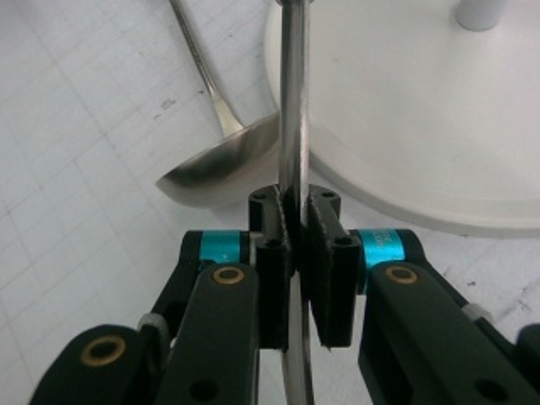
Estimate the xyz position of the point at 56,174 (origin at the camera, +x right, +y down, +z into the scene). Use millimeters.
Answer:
(-124, -16, 207)

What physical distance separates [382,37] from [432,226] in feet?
0.314

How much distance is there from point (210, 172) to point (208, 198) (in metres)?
0.015

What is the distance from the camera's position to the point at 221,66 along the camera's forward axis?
0.688 feet

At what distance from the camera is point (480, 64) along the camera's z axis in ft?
0.546

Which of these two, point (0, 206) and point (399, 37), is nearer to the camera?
point (399, 37)

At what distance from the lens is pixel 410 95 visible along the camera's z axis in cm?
16.8

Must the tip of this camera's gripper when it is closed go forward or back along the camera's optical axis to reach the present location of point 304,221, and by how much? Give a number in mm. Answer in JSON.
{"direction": "back", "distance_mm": 20}

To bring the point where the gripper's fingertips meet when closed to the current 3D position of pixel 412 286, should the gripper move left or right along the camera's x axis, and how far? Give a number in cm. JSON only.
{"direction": "right", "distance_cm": 2.2}

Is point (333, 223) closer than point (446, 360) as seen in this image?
No

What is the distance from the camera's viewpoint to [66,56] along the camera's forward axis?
0.783ft

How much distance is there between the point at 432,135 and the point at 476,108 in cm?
2.2

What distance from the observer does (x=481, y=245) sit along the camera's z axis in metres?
0.152

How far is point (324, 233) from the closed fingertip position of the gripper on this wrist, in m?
0.032

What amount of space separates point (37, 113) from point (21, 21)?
0.093m

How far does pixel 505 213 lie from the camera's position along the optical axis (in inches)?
5.66

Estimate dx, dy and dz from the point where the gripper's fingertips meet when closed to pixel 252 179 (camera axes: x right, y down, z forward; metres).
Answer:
(-0.010, -0.014, 0.015)

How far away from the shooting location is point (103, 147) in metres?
0.207

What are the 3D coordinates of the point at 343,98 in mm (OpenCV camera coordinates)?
(34, -49, 175)

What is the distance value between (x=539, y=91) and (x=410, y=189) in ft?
0.222

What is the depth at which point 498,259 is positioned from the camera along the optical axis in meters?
0.149

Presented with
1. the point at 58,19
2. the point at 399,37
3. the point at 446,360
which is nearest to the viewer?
the point at 446,360

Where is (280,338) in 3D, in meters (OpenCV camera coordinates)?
(0.002, 0.029, 0.080)

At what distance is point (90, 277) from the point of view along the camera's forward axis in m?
0.181

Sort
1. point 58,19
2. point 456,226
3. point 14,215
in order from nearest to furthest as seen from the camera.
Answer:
point 456,226
point 14,215
point 58,19

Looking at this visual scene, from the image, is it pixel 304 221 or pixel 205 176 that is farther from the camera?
pixel 205 176

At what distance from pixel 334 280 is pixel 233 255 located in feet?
0.078
